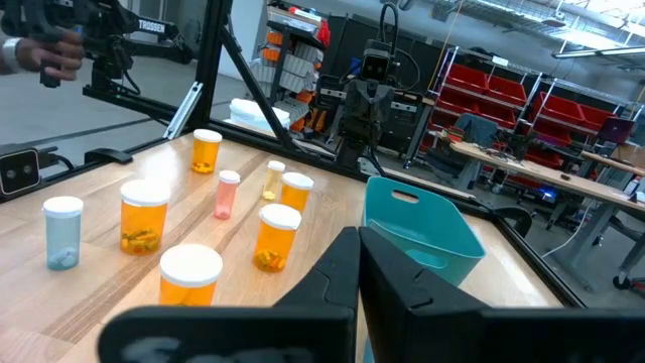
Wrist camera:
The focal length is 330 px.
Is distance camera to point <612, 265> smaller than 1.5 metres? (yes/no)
No.
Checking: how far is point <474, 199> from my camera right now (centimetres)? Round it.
80 centimetres.
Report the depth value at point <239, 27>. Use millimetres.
3710 millimetres.
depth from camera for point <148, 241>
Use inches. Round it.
13 inches.
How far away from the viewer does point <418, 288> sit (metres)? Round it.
0.06 metres.
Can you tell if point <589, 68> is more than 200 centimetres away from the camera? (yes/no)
Yes.
